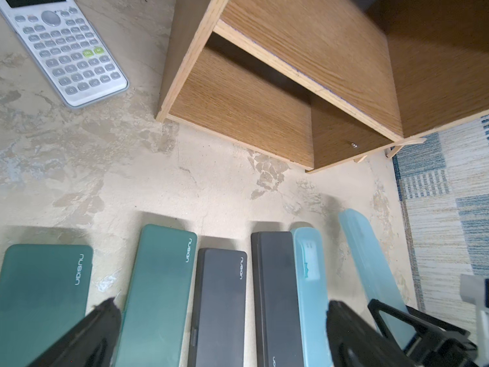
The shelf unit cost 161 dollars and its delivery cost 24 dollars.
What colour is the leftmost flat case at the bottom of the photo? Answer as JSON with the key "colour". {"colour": "green"}
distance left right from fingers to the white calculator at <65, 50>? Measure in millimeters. left 187 mm
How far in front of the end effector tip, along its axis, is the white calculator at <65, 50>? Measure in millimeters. 233 mm
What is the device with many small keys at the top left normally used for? It is used for doing mathematical calculations.
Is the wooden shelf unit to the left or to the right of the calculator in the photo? To the right
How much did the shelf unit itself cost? 161 dollars
